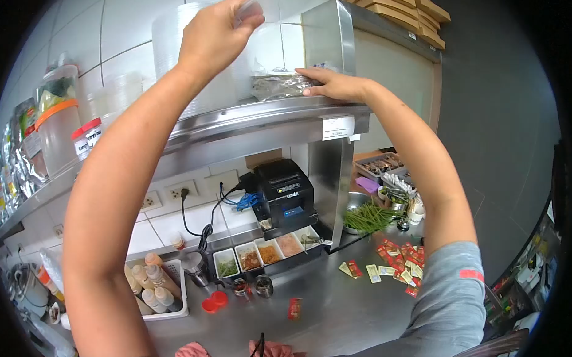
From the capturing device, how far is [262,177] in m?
0.550

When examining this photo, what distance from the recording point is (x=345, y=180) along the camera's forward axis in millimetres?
608

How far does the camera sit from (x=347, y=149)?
55.9cm

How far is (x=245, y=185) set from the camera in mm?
647

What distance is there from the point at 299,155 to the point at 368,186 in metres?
0.700

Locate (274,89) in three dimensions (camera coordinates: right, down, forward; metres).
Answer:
(-0.021, -0.182, 0.353)

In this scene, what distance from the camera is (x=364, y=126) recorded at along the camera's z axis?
38.3 cm

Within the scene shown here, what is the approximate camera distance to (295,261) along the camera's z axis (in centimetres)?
74.6

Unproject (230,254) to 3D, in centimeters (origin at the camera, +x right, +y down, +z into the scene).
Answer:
(-23.3, 32.2, 73.3)

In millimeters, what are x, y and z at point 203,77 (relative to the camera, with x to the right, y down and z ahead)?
(-82, -103, 158)

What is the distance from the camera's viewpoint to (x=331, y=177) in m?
0.783

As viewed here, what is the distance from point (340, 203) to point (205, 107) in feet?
1.730

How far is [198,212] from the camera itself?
0.632 m

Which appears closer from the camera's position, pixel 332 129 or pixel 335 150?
pixel 332 129

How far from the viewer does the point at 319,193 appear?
0.795 meters

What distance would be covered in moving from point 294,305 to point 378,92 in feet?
2.254

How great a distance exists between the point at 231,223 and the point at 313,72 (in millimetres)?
641

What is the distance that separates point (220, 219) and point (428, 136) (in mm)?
714

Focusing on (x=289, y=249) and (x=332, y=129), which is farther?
(x=289, y=249)

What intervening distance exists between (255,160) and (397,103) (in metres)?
0.501
